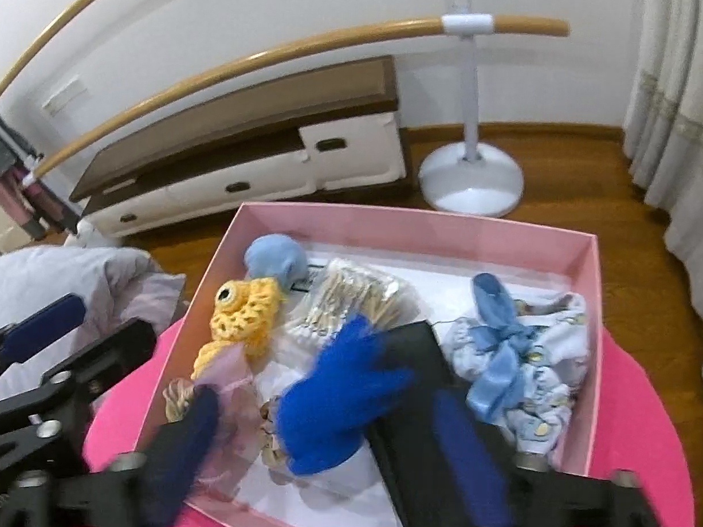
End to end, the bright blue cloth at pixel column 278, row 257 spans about 45 mm.
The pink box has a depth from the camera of 189 mm.
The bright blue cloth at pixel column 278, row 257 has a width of 31 mm.
